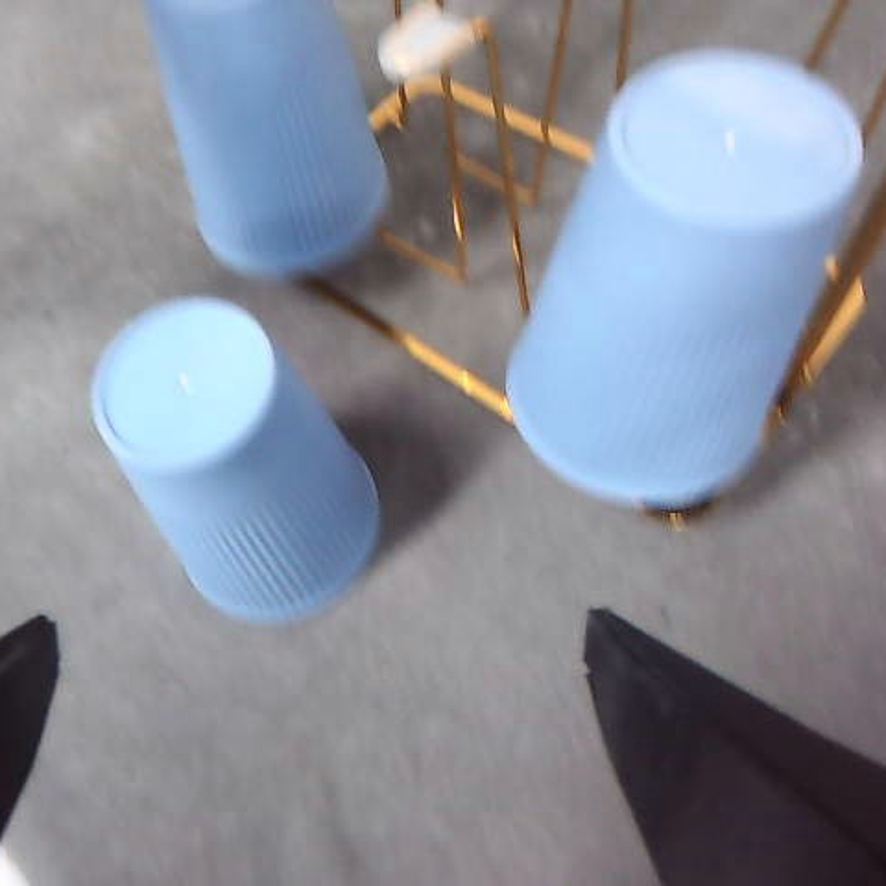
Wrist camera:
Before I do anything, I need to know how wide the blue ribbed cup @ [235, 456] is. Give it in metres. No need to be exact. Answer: Best guess: 0.06 metres.
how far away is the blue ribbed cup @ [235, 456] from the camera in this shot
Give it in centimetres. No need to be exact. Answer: It's 23 centimetres away.
